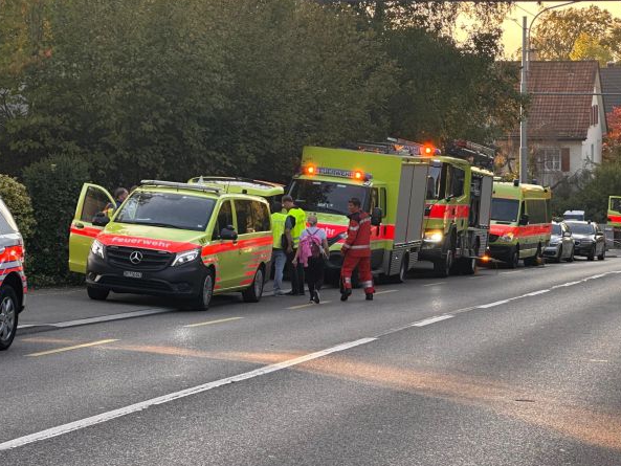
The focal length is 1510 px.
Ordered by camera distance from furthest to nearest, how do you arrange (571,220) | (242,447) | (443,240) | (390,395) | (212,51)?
1. (571,220)
2. (443,240)
3. (212,51)
4. (390,395)
5. (242,447)

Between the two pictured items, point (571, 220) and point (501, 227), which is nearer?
point (501, 227)

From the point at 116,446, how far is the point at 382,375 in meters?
4.79

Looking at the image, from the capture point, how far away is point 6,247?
50.9ft

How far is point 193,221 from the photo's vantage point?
22886 mm

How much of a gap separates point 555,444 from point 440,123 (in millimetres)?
37573

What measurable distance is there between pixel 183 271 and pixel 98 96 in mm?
7769

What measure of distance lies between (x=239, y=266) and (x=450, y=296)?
5583 mm

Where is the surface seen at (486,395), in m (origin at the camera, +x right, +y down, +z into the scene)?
(1.48, 1.36, 12.64)

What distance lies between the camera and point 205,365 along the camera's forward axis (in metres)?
14.3

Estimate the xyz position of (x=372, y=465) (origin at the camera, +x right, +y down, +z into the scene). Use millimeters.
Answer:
(372, 1400, 9074)

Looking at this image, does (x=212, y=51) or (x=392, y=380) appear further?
(x=212, y=51)

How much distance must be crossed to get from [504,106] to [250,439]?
42962 millimetres

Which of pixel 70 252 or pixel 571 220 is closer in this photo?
pixel 70 252

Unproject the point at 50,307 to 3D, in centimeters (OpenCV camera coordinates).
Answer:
(-368, 105, 2143)

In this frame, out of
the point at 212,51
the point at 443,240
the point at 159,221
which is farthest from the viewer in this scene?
the point at 443,240

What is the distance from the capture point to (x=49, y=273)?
2579cm

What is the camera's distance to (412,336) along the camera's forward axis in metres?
18.3

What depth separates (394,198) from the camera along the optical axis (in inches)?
1243

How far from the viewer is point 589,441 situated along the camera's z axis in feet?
33.7

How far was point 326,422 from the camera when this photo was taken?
10.8 m

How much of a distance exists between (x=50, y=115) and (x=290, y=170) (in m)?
7.65

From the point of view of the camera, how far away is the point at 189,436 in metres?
10.0
